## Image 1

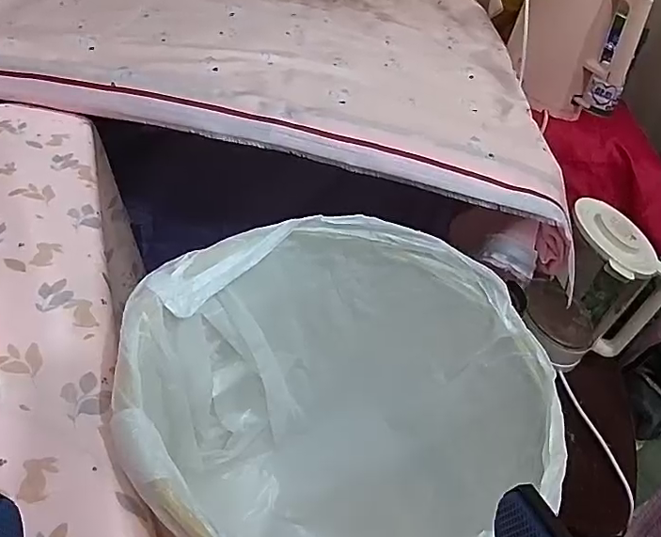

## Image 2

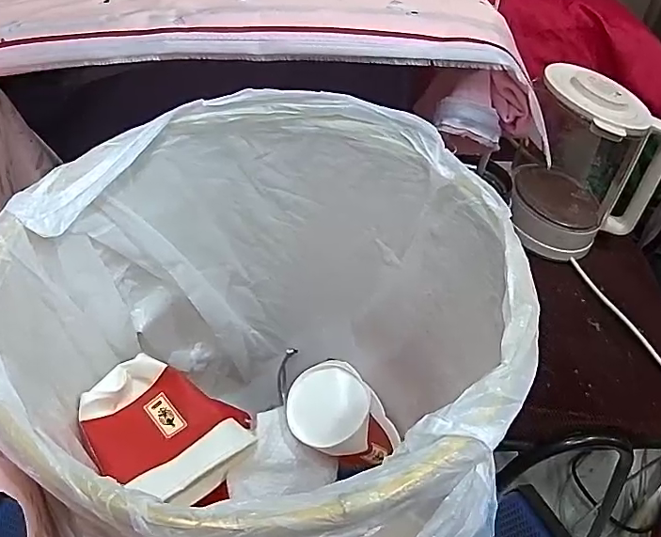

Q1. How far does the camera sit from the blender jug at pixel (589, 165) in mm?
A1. The depth at the blender jug at pixel (589, 165) is 613 mm.

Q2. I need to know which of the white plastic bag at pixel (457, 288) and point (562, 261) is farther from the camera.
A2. Of the white plastic bag at pixel (457, 288) and point (562, 261), the one sitting further away is point (562, 261).

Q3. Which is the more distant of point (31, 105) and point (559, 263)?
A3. Between point (31, 105) and point (559, 263), the greater distance from the camera belongs to point (559, 263).

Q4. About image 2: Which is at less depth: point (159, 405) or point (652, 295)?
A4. Measured from the camera, the closer of point (159, 405) and point (652, 295) is point (159, 405).

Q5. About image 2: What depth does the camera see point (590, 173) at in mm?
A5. The picture puts point (590, 173) at a depth of 619 mm.

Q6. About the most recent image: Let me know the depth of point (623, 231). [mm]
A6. The camera is separated from point (623, 231) by 699 mm.

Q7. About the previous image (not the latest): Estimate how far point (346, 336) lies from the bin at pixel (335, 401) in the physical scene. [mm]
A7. Measured point to point, the bin at pixel (335, 401) and point (346, 336) are 71 mm apart.

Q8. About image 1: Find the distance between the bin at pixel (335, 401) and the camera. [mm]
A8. The bin at pixel (335, 401) lies at roughly 476 mm from the camera.

